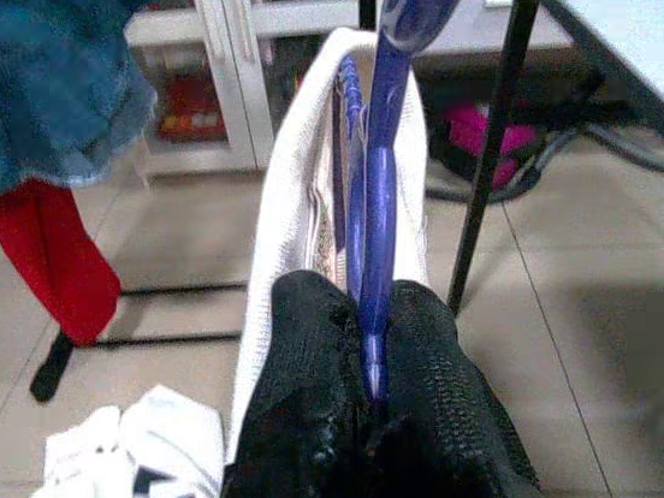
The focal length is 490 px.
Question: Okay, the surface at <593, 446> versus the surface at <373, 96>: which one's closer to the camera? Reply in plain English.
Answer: The surface at <373, 96> sits closer.

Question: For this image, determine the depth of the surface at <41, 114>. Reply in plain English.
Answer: 59.3 centimetres.

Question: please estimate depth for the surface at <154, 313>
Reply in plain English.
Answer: Roughly 109.4 centimetres from the viewpoint.

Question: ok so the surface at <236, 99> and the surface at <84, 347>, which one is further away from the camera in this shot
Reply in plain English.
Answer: The surface at <236, 99> lies farther out.

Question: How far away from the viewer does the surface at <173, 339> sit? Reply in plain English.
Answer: It's about 102.7 centimetres away.

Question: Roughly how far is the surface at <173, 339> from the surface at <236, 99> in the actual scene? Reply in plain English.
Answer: Best guess: 59.7 centimetres.

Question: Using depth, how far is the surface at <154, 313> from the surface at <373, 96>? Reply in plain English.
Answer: Around 111.4 centimetres, point to point.

